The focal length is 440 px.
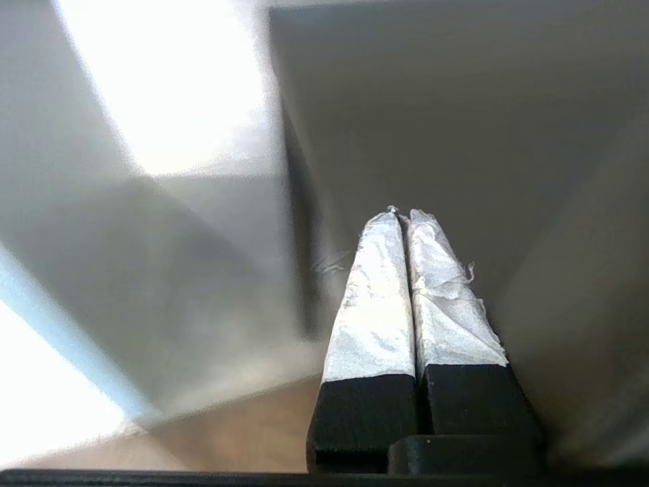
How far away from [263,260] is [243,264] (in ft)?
0.141

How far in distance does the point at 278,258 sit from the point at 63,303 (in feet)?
1.540

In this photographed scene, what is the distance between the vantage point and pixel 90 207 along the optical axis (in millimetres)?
710

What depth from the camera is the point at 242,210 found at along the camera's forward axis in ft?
3.431

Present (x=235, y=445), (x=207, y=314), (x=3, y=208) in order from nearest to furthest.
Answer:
(x=3, y=208) < (x=235, y=445) < (x=207, y=314)

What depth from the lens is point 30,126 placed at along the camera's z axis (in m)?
0.552

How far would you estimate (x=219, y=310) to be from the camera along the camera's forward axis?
2.882 ft

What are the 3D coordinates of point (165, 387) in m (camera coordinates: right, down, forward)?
(-0.273, 0.249, 0.783)

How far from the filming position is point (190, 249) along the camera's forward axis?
97.8cm

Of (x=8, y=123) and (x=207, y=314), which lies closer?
(x=8, y=123)

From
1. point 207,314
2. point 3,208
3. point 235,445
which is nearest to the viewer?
point 3,208

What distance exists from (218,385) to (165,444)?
0.117 metres

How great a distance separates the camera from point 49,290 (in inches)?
19.81

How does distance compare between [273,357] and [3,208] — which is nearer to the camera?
[3,208]

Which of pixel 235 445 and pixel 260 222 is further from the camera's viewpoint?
pixel 260 222

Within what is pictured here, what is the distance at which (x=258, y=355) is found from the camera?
815 mm

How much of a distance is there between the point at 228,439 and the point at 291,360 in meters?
0.166

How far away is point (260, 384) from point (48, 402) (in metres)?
0.354

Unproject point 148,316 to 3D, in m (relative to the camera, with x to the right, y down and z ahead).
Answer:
(-0.334, 0.139, 0.869)

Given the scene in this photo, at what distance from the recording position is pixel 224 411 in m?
0.753

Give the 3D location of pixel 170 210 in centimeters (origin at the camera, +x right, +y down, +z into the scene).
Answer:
(-35.5, -7.8, 105.3)

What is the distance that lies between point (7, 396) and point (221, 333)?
360 mm

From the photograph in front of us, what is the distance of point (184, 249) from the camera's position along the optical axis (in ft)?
3.211
